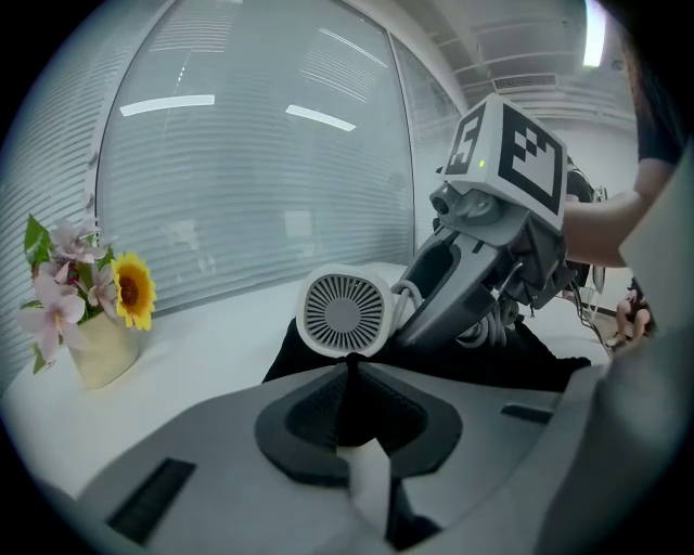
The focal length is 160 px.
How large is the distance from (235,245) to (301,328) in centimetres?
34.2

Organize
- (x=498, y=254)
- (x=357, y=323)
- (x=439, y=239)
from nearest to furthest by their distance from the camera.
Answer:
1. (x=498, y=254)
2. (x=357, y=323)
3. (x=439, y=239)

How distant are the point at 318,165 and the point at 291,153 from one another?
0.087 metres

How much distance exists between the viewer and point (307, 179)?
0.410m

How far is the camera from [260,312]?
0.259 meters

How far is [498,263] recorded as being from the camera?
0.071 metres

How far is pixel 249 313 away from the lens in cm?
25.4

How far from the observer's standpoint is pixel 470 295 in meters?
0.083

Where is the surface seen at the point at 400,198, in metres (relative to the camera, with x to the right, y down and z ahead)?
(0.228, -0.358, 0.670)

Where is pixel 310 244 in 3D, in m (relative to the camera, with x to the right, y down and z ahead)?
(-0.114, -0.100, 0.463)

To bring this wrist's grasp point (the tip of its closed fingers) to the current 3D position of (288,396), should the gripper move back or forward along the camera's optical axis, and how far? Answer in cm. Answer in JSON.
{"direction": "back", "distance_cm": 4.8}

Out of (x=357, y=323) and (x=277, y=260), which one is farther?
(x=277, y=260)

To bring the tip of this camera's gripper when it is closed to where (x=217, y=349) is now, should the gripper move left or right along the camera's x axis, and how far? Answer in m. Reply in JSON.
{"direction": "left", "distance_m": 0.170}

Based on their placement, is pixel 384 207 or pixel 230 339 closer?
pixel 230 339

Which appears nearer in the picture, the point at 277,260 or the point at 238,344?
the point at 238,344

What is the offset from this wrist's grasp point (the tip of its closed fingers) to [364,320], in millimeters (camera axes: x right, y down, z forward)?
(4, -22, 12)

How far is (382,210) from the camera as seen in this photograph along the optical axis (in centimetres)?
61.6

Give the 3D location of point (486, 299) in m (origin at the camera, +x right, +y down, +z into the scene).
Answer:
(0.083, 0.013, 0.082)

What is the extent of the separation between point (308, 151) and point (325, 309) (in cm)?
48.3

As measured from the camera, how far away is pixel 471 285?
0.266ft

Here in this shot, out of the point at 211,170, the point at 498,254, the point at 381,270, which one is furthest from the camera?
the point at 381,270

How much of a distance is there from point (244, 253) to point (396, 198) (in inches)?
24.27

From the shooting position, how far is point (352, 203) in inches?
20.58

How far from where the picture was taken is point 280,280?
1.380 ft

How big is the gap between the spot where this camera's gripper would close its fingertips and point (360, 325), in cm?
2.1

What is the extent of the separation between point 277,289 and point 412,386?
362 millimetres

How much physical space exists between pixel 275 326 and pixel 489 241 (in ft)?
0.822
